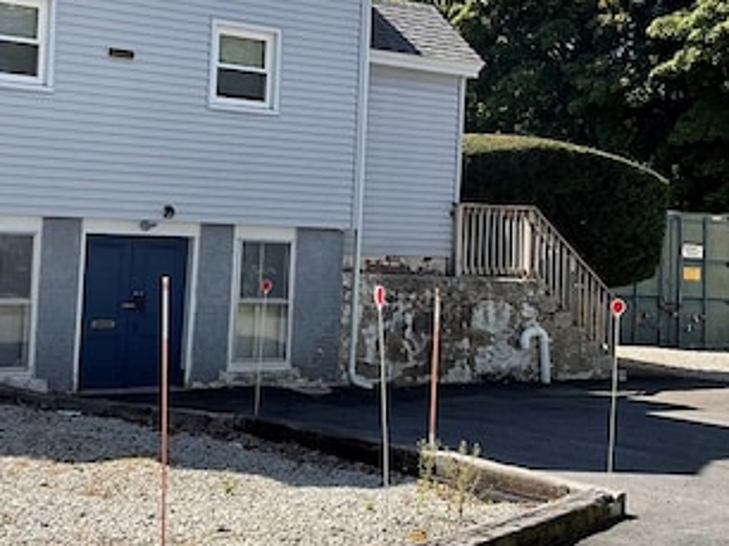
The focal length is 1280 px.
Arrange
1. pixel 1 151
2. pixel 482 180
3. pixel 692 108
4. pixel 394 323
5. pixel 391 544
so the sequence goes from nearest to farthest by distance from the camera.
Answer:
pixel 391 544, pixel 1 151, pixel 394 323, pixel 482 180, pixel 692 108

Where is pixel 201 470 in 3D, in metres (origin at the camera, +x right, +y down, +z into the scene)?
(-1.22, 1.47, 9.67)

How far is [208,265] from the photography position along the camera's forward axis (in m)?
15.5

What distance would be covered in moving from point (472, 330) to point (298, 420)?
5.05 meters

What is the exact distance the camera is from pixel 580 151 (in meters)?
20.9

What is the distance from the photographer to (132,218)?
14772 mm

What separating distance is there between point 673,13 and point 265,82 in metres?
20.6

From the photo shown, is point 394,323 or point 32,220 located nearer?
point 32,220

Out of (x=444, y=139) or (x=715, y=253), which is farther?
(x=715, y=253)

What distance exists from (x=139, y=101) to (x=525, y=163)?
26.5 feet

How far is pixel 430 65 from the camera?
18116 millimetres

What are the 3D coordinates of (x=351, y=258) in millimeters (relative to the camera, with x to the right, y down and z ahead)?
(-172, -193, 16797)

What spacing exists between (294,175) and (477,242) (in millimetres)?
3589

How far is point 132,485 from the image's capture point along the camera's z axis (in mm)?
8946

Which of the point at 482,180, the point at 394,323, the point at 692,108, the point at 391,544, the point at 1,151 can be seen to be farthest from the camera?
the point at 692,108

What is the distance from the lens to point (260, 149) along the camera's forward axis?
15738 millimetres

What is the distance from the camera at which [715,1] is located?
31480 mm

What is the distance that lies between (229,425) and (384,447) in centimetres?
271

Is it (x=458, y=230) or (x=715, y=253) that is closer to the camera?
(x=458, y=230)

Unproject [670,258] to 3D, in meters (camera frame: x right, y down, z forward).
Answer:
(5.75, -0.28, 24.11)

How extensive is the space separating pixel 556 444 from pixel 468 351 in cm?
558

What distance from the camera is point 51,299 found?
46.9ft

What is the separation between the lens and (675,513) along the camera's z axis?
9.14 metres
